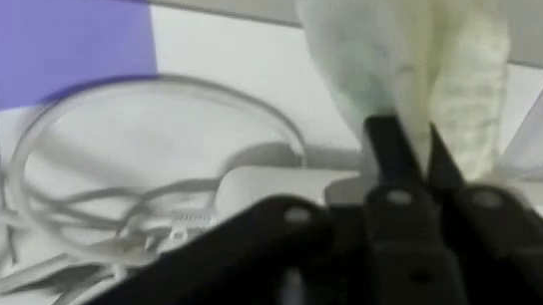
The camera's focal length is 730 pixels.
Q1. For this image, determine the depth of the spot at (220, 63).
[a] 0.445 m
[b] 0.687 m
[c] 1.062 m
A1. [a] 0.445 m

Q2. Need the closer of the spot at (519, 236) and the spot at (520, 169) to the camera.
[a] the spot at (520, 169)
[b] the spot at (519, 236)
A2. [b] the spot at (519, 236)

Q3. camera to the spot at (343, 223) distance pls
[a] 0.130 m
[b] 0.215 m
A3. [a] 0.130 m

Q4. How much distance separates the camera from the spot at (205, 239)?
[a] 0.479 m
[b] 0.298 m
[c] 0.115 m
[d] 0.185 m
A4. [c] 0.115 m

